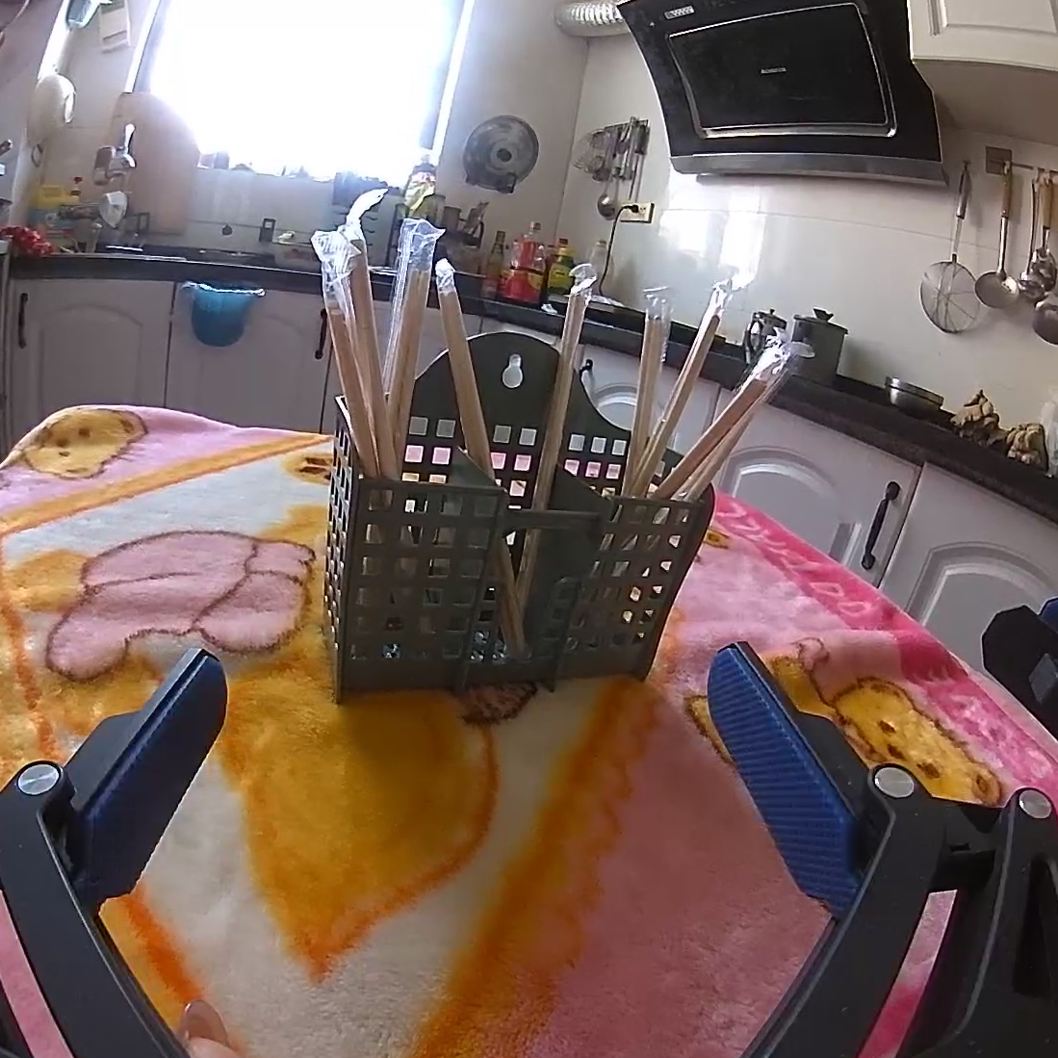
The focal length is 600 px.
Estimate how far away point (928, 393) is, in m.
0.890
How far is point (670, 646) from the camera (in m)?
0.345
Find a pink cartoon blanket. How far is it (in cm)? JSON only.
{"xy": [520, 893], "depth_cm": 17.0}
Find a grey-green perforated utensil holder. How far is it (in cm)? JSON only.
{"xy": [408, 550], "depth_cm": 23.8}
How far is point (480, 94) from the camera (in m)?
1.848
